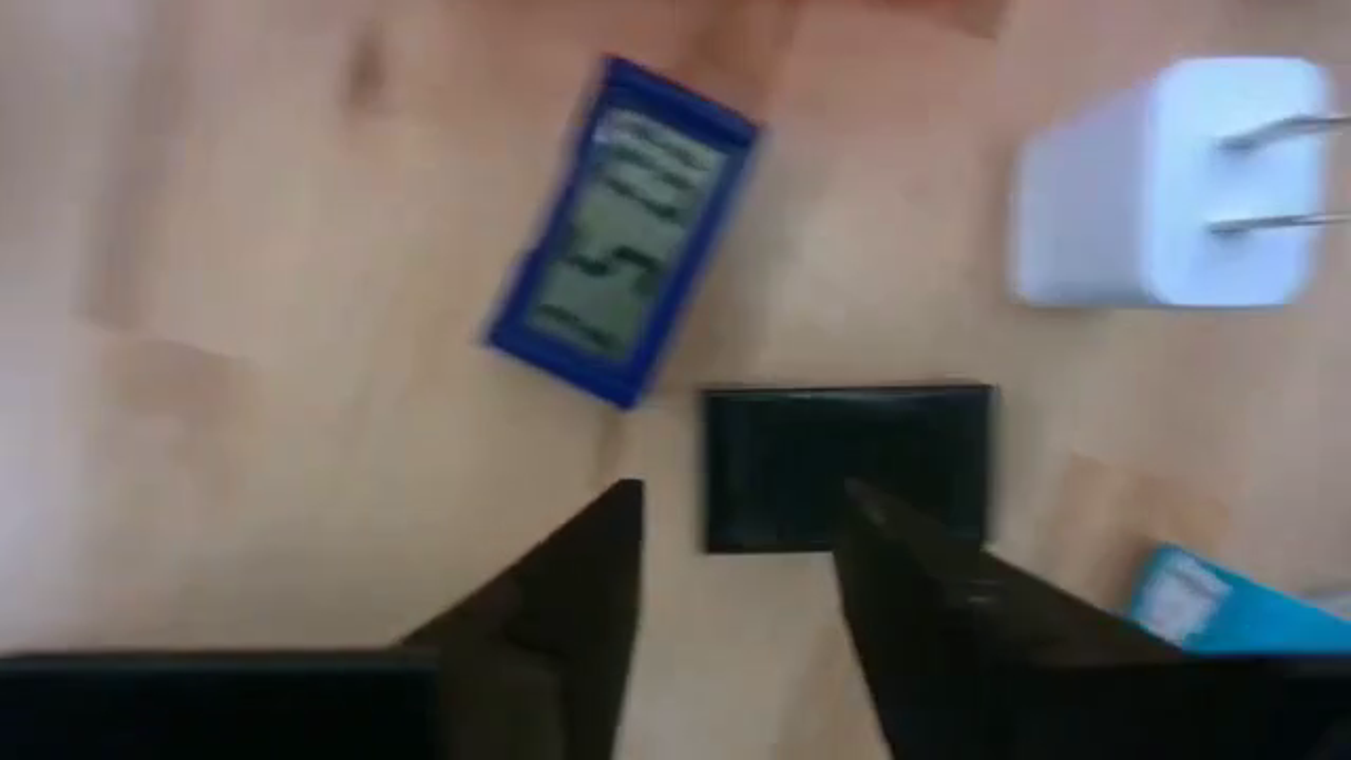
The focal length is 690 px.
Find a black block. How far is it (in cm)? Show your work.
Pixel: (847, 465)
Opposite edges: (704, 470), (991, 467)
Size in pixels = √((991 - 704)² + (470 - 467)²) = 287 px
Physical size ≈ 5.9 cm
Depth = focal length × physical size / size in pixels = 690 × 5.9 / 287 = 14.2 cm
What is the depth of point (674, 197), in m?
0.14
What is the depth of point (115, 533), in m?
0.15
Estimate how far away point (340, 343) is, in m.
0.15
